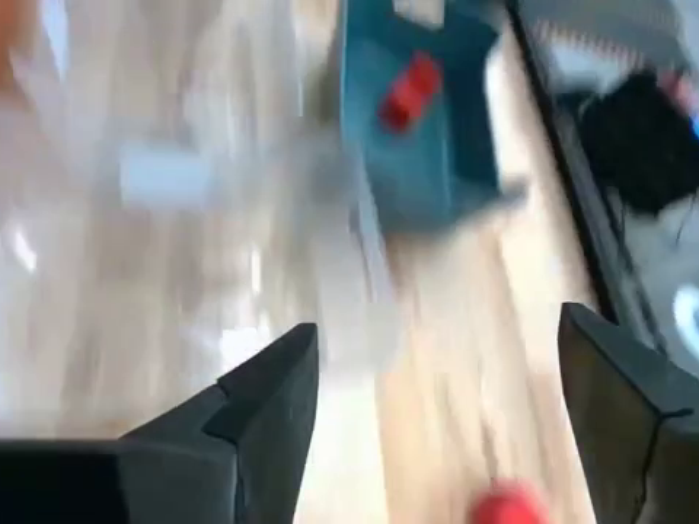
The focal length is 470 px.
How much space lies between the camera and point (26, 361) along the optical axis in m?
0.242

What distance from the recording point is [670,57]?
271.9cm

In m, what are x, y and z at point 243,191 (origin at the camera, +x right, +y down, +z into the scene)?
(-0.070, -0.047, 0.321)

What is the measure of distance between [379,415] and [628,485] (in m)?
0.240

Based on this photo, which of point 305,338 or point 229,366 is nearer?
point 305,338

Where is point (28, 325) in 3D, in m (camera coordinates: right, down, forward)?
(-0.166, 0.033, 0.249)

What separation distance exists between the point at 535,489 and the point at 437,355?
111 millimetres

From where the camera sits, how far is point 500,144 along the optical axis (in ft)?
1.520

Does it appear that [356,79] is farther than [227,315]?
Yes

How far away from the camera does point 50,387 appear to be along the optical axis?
0.789 ft

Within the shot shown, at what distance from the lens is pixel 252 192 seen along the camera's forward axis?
330mm

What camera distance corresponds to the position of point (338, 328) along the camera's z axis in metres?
0.314

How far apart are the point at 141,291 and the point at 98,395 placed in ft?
0.199

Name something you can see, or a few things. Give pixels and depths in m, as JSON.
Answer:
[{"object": "red block", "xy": [408, 89], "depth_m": 0.399}, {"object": "pale block", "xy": [165, 173], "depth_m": 0.273}]

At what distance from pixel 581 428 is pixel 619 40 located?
3.137m

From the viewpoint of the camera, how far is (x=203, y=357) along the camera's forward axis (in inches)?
10.80

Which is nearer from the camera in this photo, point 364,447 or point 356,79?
point 364,447

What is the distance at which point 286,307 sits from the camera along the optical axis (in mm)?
306
